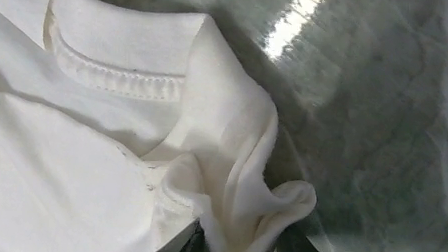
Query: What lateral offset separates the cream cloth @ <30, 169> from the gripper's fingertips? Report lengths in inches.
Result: From here, 4.2 in left.
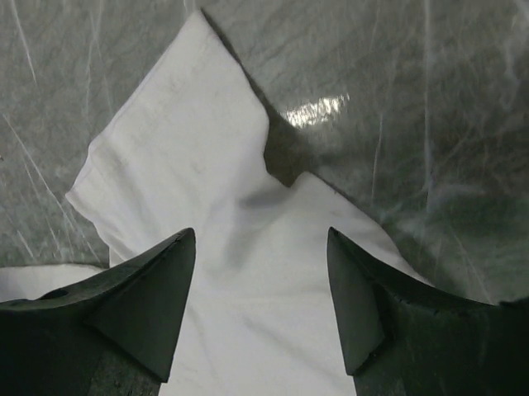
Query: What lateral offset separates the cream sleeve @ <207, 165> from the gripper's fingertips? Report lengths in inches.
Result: From here, 1.3 in left.
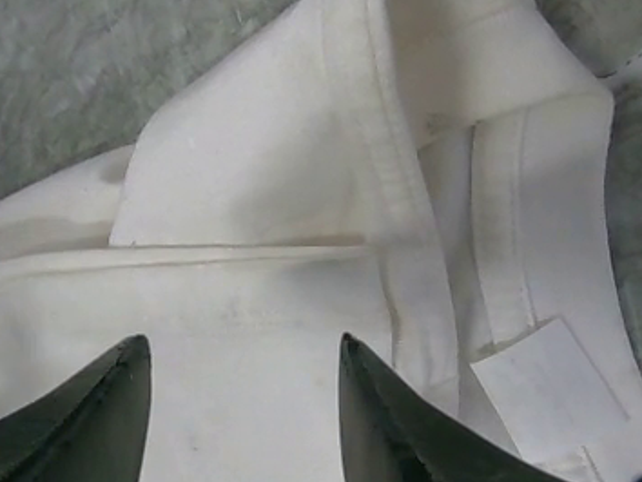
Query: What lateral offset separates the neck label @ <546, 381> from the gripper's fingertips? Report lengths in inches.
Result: From here, 2.9 in right.
